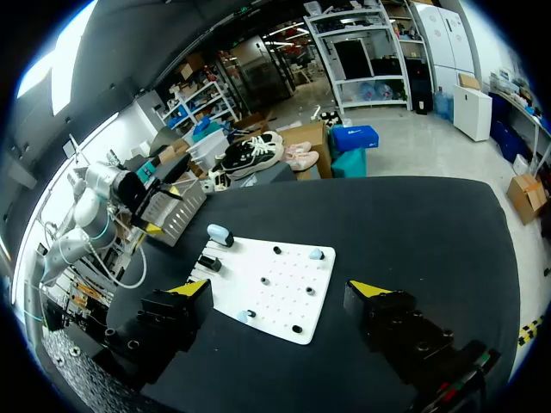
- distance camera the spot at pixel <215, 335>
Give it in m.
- 0.258 meters.
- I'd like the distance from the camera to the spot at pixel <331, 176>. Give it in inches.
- 47.5 inches.
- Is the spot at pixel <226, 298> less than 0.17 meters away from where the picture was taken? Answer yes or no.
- No.
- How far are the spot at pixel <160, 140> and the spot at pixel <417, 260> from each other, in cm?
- 475.0 centimeters.
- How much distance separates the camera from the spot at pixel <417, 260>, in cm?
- 21.1 centimeters.
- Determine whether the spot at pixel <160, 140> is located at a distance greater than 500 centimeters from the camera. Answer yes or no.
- No.
